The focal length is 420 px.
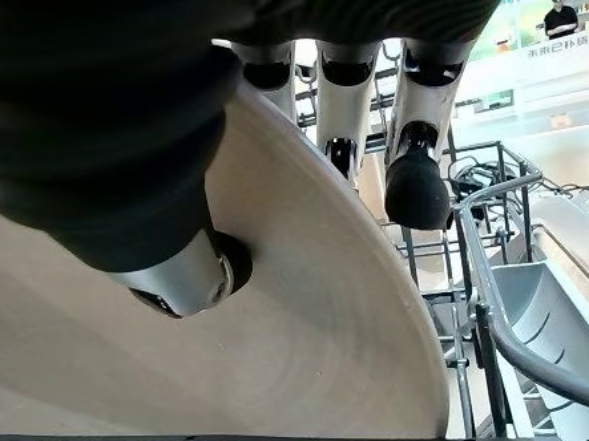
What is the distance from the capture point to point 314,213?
10.7cm

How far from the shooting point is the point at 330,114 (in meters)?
0.163

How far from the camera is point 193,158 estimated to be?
0.220 ft

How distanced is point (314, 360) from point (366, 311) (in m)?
0.033

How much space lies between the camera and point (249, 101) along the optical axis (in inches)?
3.77

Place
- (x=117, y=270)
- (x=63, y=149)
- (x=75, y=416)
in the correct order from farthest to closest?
(x=75, y=416) > (x=117, y=270) > (x=63, y=149)

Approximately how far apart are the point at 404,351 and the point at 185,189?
8.3cm

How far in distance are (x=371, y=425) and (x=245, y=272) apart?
68 mm

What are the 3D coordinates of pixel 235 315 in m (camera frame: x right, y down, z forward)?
(-0.021, 0.034, 0.146)

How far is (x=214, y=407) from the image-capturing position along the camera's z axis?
172 mm

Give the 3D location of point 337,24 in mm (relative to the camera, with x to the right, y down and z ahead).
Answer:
(9, -40, 92)

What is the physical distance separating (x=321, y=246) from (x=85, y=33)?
7.6 centimetres

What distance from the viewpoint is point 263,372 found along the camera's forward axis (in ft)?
0.502

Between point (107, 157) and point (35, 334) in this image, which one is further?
point (35, 334)

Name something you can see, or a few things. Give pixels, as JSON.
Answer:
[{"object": "cream plate", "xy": [154, 381]}]

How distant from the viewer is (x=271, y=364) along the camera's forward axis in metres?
0.150

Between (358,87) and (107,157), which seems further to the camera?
(358,87)

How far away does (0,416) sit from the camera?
0.606 ft
